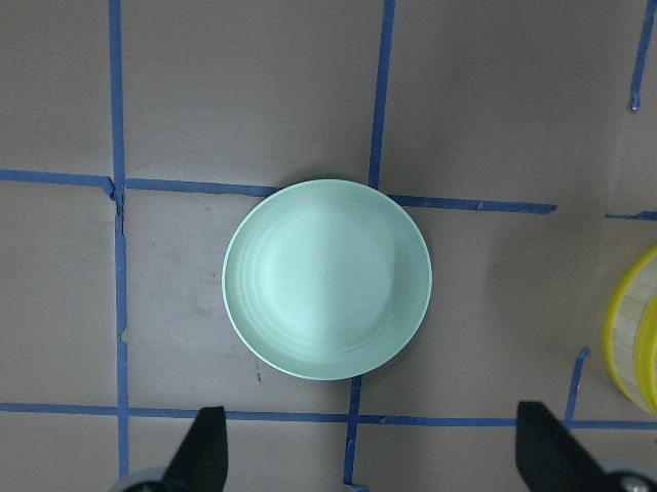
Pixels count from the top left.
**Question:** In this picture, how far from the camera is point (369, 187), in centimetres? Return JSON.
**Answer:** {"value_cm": 46.0}

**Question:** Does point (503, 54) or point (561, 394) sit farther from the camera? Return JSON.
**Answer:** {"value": "point (561, 394)"}

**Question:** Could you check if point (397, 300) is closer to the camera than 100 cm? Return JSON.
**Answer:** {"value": true}

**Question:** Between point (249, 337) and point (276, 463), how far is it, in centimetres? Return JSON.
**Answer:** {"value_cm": 16.2}

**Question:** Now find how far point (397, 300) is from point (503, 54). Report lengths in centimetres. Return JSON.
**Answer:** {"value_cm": 25.3}

